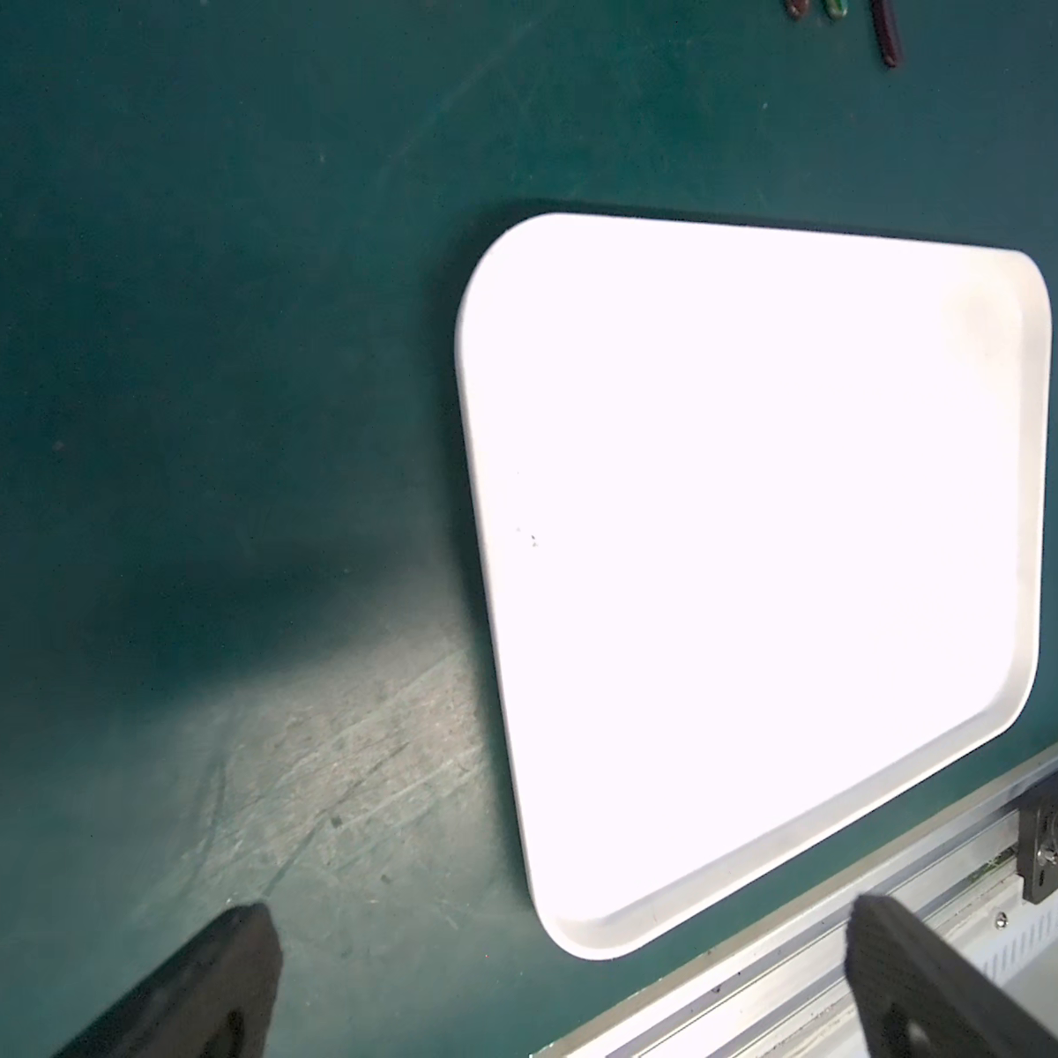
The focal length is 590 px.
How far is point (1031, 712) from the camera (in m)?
0.358
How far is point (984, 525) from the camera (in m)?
0.303
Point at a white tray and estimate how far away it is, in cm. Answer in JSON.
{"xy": [753, 409], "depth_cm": 21.9}
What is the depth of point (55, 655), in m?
0.133
